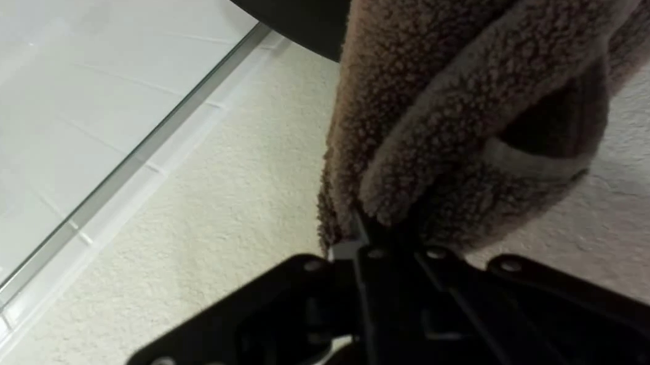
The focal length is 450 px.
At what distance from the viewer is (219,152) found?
544 mm

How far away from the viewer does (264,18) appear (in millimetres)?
421

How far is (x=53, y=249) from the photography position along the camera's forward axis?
551mm

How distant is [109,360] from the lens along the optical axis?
16.04 inches

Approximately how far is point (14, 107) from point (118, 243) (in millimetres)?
559

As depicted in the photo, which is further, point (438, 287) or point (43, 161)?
point (43, 161)

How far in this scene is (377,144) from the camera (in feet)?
0.496

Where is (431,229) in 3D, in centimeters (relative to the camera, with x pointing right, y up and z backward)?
(3.6, -1.6, -15.6)

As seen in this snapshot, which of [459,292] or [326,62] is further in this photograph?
[326,62]

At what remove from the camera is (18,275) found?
54.3 cm

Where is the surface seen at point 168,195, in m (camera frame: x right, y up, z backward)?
(-0.187, -0.015, -0.531)

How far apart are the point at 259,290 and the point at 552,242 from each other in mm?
265

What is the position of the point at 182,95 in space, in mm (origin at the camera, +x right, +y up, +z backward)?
(-212, 129, -658)

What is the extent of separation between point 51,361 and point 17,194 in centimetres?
34.4

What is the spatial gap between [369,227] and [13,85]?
97.5 cm

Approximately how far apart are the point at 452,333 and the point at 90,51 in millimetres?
945

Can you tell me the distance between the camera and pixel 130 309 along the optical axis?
0.440m

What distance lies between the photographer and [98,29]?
2.855ft

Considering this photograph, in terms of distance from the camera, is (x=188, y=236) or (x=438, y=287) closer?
(x=438, y=287)

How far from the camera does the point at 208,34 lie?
74.0cm

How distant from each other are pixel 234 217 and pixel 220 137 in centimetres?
14.3

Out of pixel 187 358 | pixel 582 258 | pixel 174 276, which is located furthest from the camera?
pixel 174 276

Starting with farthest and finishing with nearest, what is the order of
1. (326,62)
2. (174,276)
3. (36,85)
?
(36,85), (326,62), (174,276)
